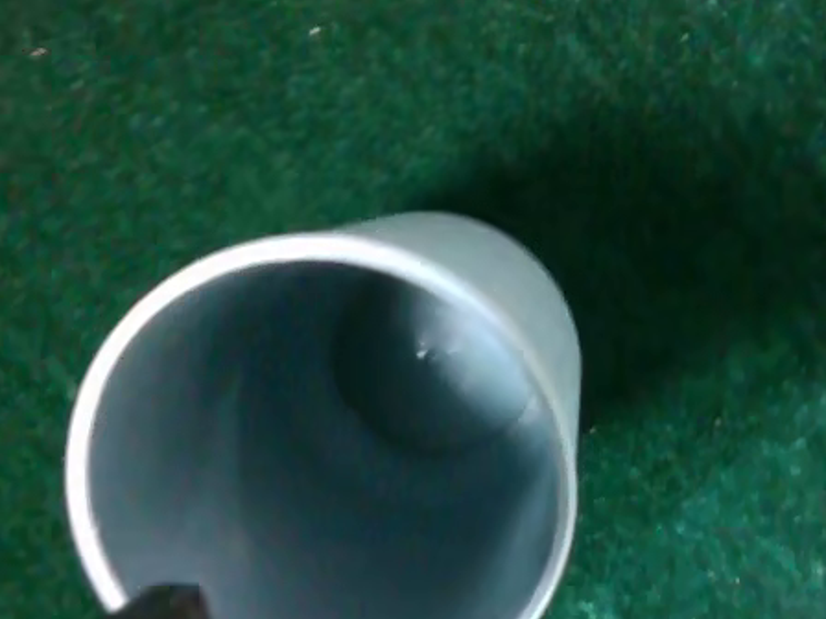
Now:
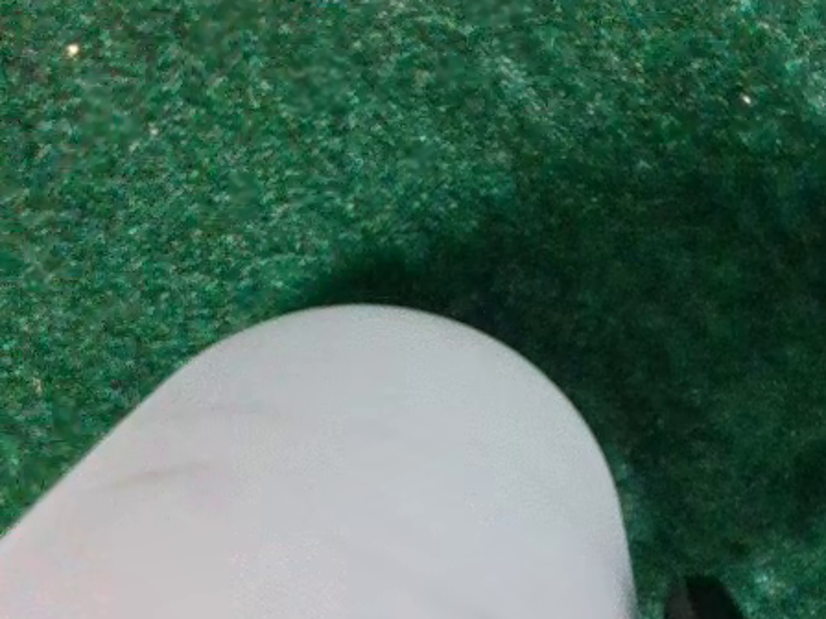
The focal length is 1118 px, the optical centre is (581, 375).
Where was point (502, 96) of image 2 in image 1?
[568, 59]
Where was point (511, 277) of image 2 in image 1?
[573, 171]
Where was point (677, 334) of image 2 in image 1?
[676, 206]
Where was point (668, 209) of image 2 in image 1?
[669, 126]
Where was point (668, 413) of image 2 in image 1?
[671, 259]
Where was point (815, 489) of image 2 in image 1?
[766, 308]
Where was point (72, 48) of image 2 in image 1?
[315, 34]
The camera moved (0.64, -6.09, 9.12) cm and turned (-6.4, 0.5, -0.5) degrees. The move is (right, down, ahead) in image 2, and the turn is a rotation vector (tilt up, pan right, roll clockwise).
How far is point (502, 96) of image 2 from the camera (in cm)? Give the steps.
Same point in image 1: (568, 59)
Lens distortion: small
Corrected for the turn = (568, 59) rotated by (6.4, -0.5, 0.5) degrees = (561, -81)
Parallax in y = -81 − 96 = -177 px
Pixels from centre = -81 − 375 = -456 px
Depth = (focal length × move down − pixels from centre × move ahead) ÷ parallax = (1118 × (-6.09) − (-456) × 9.12) ÷ (-177) = (-6808.62 − (-4158.72)) ÷ (-177) = -2649.9 ÷ (-177) = 15.0 cm
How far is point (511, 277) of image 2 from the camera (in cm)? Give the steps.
Same point in image 1: (573, 171)
Lens distortion: small
Corrected for the turn = (573, 171) rotated by (6.4, -0.5, 0.5) degrees = (565, 39)
Parallax in y = 39 − 277 = -238 px
Pixels from centre = 39 − 375 = -336 px
Depth = (focal length × move down − pixels from centre × move ahead) ÷ parallax = (1118 × (-6.09) − (-336) × 9.12) ÷ (-238) = (-6808.62 − (-3064.32)) ÷ (-238) = -3744.3 ÷ (-238) = 15.7 cm
